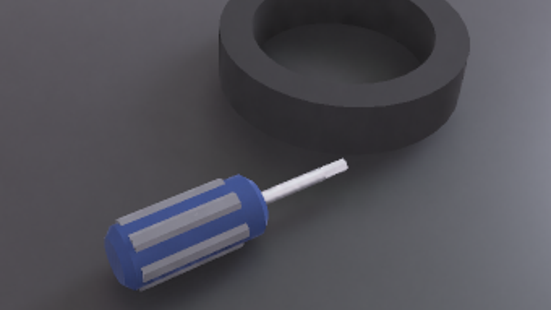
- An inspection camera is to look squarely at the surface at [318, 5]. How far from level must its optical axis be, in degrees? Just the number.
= 0
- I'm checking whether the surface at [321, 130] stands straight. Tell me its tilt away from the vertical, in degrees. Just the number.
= 0
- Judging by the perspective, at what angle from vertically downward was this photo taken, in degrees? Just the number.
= 47
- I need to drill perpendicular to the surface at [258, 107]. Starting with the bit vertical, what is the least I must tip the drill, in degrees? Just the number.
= 90
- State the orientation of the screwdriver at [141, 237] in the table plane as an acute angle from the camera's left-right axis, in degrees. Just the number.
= 33
